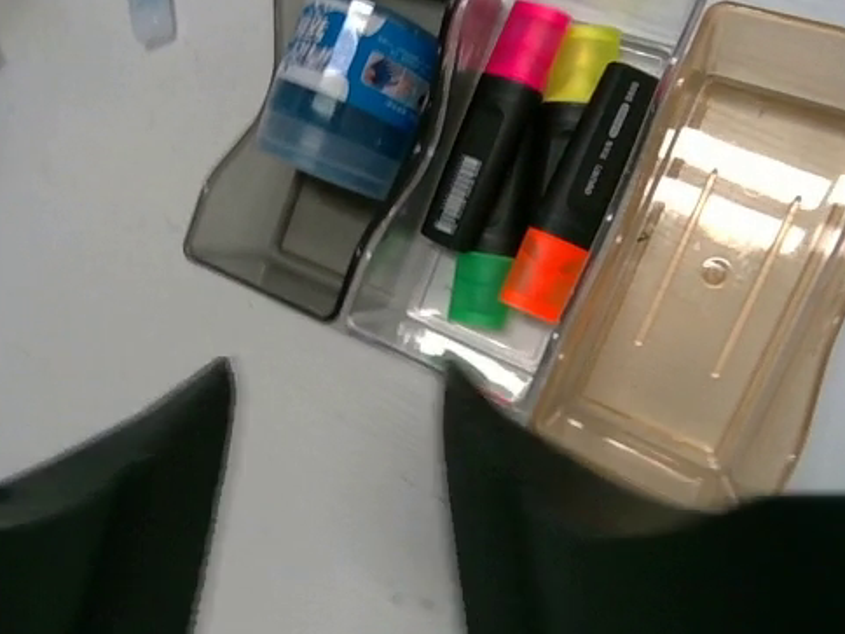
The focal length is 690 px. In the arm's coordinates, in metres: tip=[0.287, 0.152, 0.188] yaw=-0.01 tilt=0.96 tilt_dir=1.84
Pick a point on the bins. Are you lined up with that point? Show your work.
Bins: at (783, 58)
Going straight down, the gripper lands at: (493, 343)
Offset right in the image ≈ 0.109 m
Offset up in the image ≈ 0.103 m
Image right, in the arm's axes = (cos(yaw), sin(yaw)) = (cos(-0.01), sin(-0.01)) = (1.000, -0.010)
Image up, in the arm's axes = (-sin(yaw), cos(yaw)) = (0.010, 1.000)
Move = offset right × image right + offset up × image up = 0.109 × (1.000, -0.010) + 0.103 × (0.010, 1.000) = (0.110, 0.102) m
Goal = tip + move = (0.287, 0.152) + (0.110, 0.102) = (0.397, 0.254) m
Distance to move = √(0.110² + 0.102²) = 0.150 m
Lined up (within 0.02 m)? 0.150 ≥ 0.02, so no
